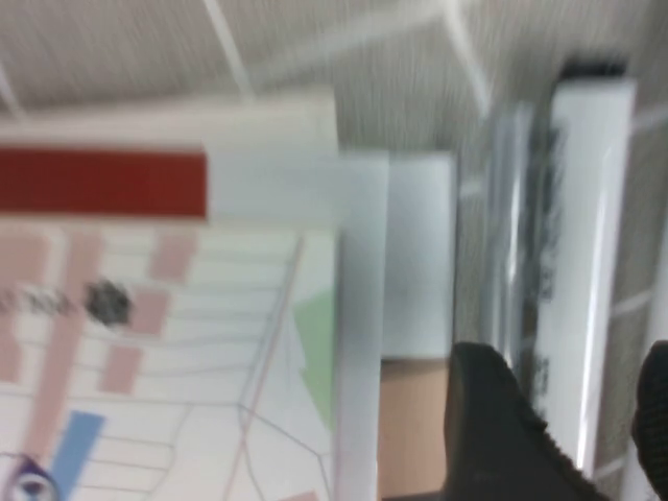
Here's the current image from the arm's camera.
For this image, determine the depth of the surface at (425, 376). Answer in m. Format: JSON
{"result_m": 0.154}
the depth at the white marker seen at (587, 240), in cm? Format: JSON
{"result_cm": 14.4}
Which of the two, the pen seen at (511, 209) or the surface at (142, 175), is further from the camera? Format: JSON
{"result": "pen seen at (511, 209)"}
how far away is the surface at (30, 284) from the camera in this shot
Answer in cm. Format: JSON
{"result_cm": 11.9}
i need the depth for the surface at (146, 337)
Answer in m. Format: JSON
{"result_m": 0.121}
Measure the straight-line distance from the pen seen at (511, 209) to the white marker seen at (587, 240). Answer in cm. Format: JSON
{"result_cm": 1.8}
